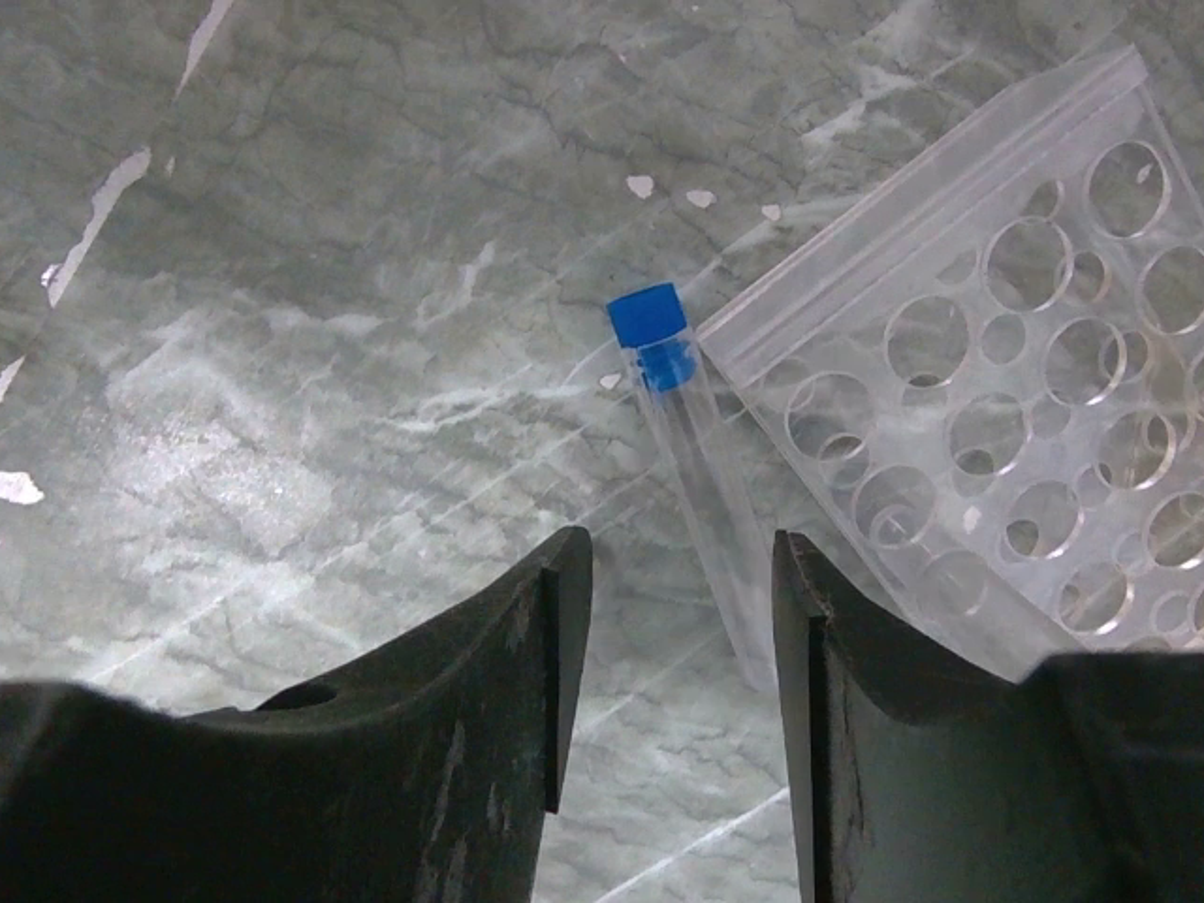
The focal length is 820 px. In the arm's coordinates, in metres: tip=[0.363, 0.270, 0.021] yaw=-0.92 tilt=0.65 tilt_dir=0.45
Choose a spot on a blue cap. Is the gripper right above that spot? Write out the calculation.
Blue cap: pixel (653, 339)
Going straight down, the gripper lands at: (674, 528)
Gap right in the picture ≈ -0.005 m
Gap up in the picture ≈ 0.039 m
Picture right, in the arm's axes = (cos(yaw), sin(yaw)) = (cos(-0.92), sin(-0.92)) = (0.606, -0.796)
Picture up, in the arm's axes = (-sin(yaw), cos(yaw)) = (0.796, 0.606)
Move = gap right · picture right + gap up · picture up = -0.005 · (0.606, -0.796) + 0.039 · (0.796, 0.606) = (0.028, 0.028) m
Target = tip + move = (0.363, 0.270) + (0.028, 0.028) = (0.391, 0.298) m
Distance to move = √(0.028² + 0.028²) = 0.040 m
Lined up (within 0.02 m)? 0.040 ≥ 0.02, so no
